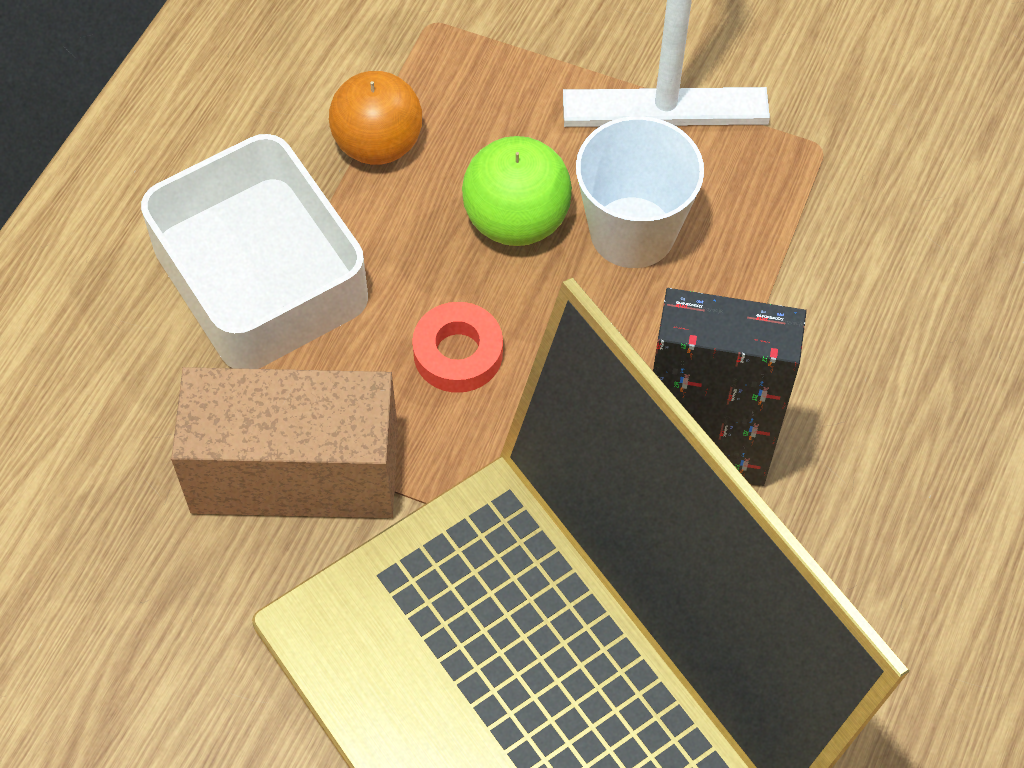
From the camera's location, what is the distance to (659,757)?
3.866 feet

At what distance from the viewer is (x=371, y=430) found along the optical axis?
1.208 m

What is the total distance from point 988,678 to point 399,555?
403mm

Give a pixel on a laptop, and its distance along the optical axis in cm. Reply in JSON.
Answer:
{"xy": [585, 600], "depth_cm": 123.0}

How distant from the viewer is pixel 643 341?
1.341m

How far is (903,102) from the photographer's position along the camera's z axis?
1.450 metres

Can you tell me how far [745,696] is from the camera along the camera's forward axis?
114.6 centimetres

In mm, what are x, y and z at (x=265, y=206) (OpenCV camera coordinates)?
(-187, -135, 1393)

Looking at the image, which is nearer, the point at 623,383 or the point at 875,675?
the point at 875,675

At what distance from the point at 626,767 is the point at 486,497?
212mm

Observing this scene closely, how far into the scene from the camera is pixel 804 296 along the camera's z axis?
1.364 metres

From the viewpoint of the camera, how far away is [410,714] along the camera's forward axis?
1192mm

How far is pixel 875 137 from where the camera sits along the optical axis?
143.4 cm

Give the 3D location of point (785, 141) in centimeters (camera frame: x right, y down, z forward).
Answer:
(21.3, -18.9, 142.8)

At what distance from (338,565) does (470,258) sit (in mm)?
269

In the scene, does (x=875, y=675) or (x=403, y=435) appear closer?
(x=875, y=675)

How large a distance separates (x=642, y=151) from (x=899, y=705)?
0.442 meters

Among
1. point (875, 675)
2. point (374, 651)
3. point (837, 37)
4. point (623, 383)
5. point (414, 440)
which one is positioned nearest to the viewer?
point (875, 675)
